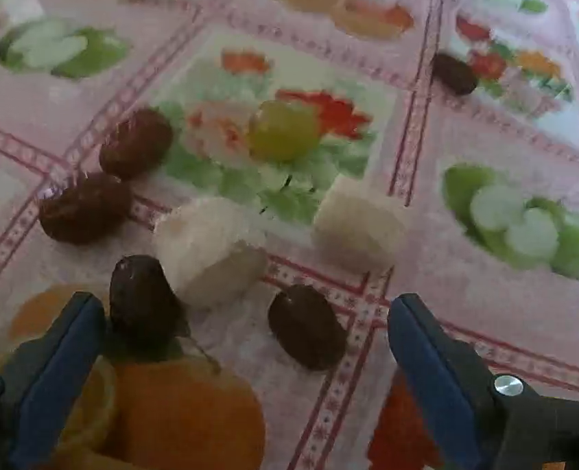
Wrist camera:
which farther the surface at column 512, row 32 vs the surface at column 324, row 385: the surface at column 512, row 32
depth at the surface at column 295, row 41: 20.0 centimetres
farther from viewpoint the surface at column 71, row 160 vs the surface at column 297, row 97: the surface at column 297, row 97
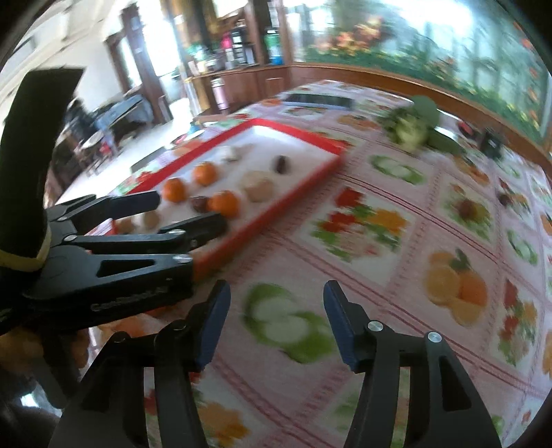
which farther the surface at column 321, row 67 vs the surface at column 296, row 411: the surface at column 321, row 67
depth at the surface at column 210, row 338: 7.9 centimetres
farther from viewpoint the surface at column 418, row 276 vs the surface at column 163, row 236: the surface at column 418, row 276
